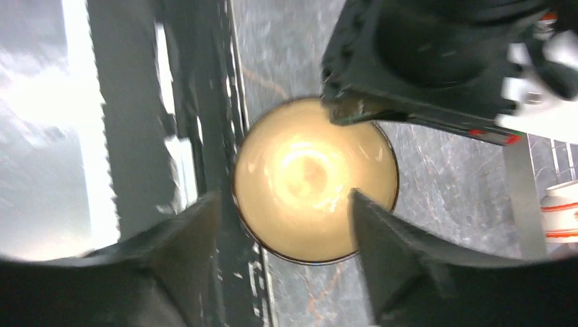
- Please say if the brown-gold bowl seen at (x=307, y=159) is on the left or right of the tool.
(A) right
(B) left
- A
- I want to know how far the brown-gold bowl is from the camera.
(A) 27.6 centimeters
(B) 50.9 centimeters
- A
